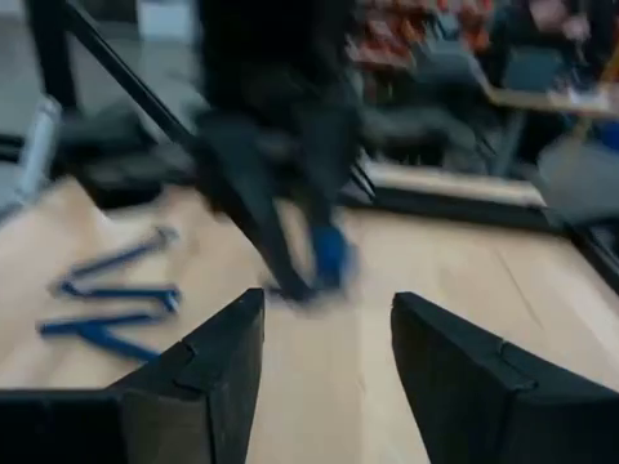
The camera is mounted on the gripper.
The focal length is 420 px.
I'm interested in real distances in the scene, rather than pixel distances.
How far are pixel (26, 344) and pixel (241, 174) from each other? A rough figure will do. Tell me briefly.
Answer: 279 mm
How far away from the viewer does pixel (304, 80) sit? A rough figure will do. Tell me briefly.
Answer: About 193 mm from the camera.
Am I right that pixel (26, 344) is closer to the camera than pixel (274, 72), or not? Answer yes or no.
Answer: No.
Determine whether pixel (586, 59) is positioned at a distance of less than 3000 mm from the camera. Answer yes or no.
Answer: Yes.
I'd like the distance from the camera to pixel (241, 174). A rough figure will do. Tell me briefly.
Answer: Pixel (241, 174) sits about 171 mm away.
